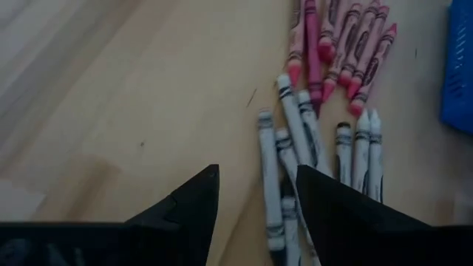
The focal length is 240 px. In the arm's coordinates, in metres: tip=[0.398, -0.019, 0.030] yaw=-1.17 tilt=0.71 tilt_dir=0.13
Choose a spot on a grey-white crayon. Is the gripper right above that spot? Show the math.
Grey-white crayon: at (275, 225)
Going straight down, the gripper lands at: (244, 185)
Error right in the image ≈ 0.017 m
Error up in the image ≈ -0.021 m
Image right, in the arm's axes = (cos(yaw), sin(yaw)) = (cos(-1.17), sin(-1.17)) = (0.390, -0.921)
Image up, in the arm's axes = (-sin(yaw), cos(yaw)) = (0.921, 0.390)
Move = error right × image right + error up × image up = 0.017 × (0.390, -0.921) + (-0.021) × (0.921, 0.390) = (-0.013, -0.024) m
New position = tip + move = (0.398, -0.019) + (-0.013, -0.024) = (0.385, -0.043) m
Length of the move = √((-0.013)² + (-0.024)²) = 0.027 m
Lined up (within 0.02 m)? 0.027 ≥ 0.02, so no
